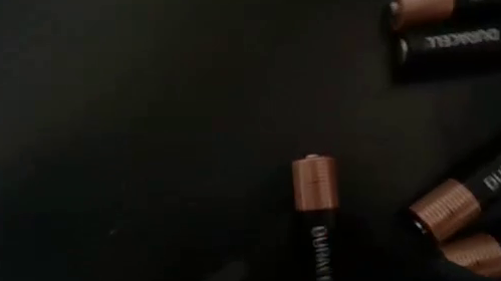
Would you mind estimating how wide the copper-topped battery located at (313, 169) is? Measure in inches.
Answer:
0.5
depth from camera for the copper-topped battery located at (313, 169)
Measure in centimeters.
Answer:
10.0
